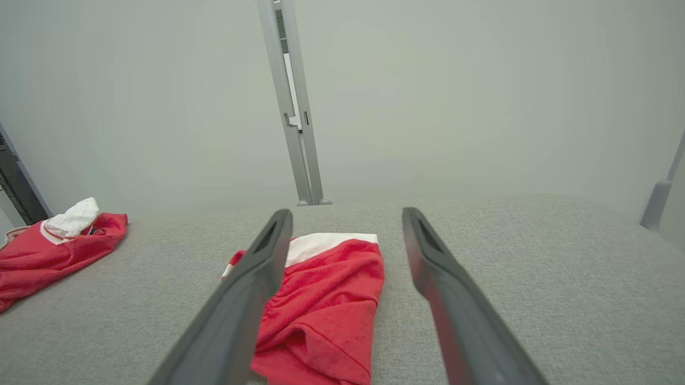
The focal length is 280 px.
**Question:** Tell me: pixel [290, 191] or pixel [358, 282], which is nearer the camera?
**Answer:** pixel [358, 282]

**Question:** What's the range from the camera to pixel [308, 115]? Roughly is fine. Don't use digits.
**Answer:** seventy-four centimetres

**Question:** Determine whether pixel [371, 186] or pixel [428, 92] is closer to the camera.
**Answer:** pixel [428, 92]

